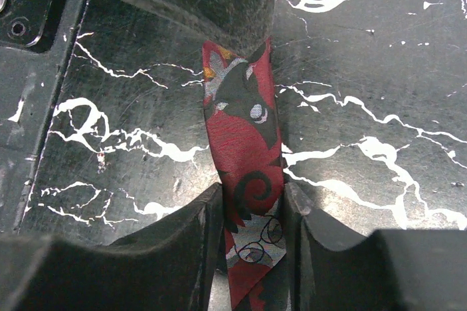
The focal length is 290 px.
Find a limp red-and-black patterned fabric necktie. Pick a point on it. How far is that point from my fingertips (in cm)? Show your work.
Where the fingertips would meet: at (251, 188), depth ≈ 14.9 cm
Limp red-and-black patterned fabric necktie: at (240, 108), depth ≈ 13.5 cm
Ahead = object depth - fingertip depth = 13.5 - 14.9 = -1.4 cm
Right of the fingertips ≈ -0.5 cm
Down from the fingertips ≈ -3.9 cm
Distance = √(ahead² + right² + down²) = √((-1.4)² + (-0.5)² + (-3.9)²) = 4.2 cm
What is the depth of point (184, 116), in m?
0.162
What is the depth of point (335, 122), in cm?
15.5
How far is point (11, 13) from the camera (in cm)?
17.2
